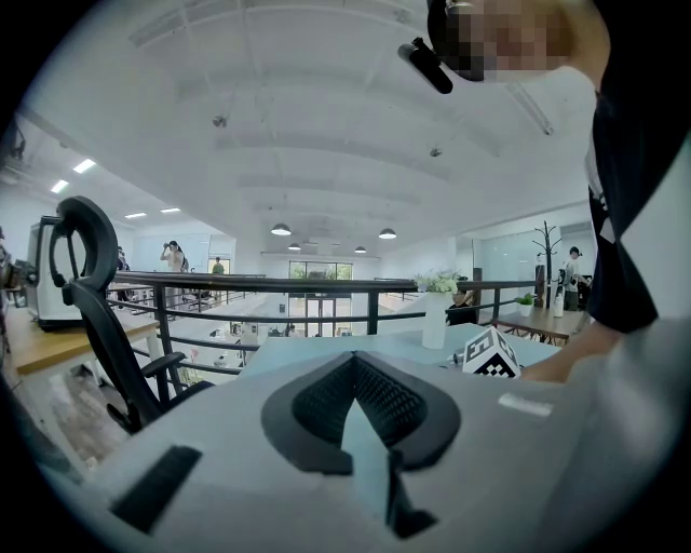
What depth does the camera see pixel (239, 154) at? Give it in cm. Answer: 257
What depth does the camera see the black railing at (323, 286) at? Give it in cm. Answer: 89
What depth does the camera see pixel (479, 271) at? Give it in cm. Answer: 300
What depth does the camera see pixel (288, 134) at? Give it in cm. Answer: 233
What depth does the camera see pixel (290, 131) at? Give it in cm. Answer: 227
